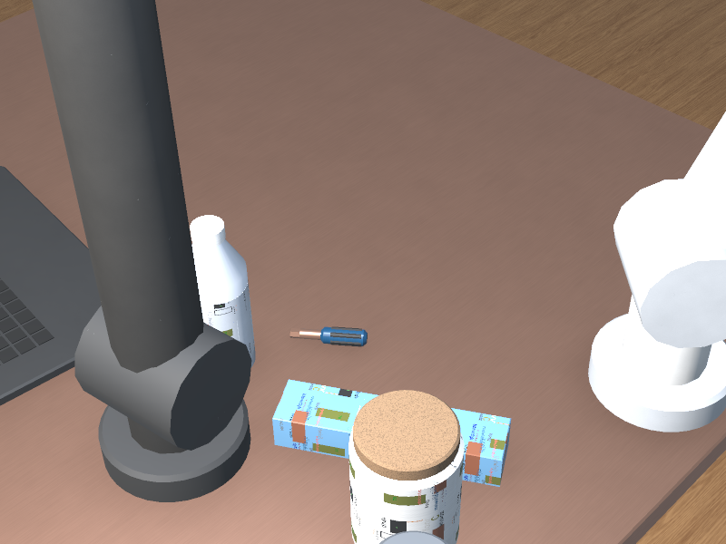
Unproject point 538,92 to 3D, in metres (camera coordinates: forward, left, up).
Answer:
(1.488, -0.221, 0.227)

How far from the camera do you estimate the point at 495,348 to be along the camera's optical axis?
1145 mm

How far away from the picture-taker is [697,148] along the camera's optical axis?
54.78 inches

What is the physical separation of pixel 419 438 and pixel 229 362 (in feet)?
0.589

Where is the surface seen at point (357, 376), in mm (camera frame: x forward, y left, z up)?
(1119, 6, -99)

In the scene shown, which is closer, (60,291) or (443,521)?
(443,521)

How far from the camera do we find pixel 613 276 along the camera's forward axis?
1.221 metres

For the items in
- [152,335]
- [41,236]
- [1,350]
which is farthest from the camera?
[41,236]

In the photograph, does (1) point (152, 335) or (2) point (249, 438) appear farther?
(2) point (249, 438)

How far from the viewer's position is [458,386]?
1.107 meters

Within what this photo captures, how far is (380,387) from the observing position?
1108mm

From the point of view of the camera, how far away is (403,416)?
905mm

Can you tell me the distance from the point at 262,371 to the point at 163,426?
0.657 feet

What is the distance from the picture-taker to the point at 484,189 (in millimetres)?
1337

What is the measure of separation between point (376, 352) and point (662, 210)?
311mm

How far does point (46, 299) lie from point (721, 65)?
6.647ft

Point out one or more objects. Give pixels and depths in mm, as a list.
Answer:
- jar (405, 468): 868 mm

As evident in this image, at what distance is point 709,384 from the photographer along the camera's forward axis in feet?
3.468
